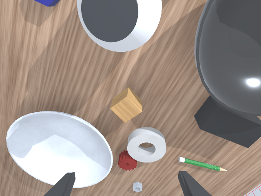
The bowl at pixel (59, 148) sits 24.4 cm from the gripper's fingertips.
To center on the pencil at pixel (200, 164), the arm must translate right.
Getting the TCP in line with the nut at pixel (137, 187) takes 2.2 cm right and 20.7 cm down.
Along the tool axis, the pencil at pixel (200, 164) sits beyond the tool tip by 15.3 cm.
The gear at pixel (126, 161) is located 19.1 cm from the end effector's fingertips.
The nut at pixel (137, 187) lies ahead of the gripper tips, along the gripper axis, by 17.2 cm.
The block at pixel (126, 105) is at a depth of 24.3 cm.
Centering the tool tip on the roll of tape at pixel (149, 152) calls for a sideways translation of 4.0 cm right.
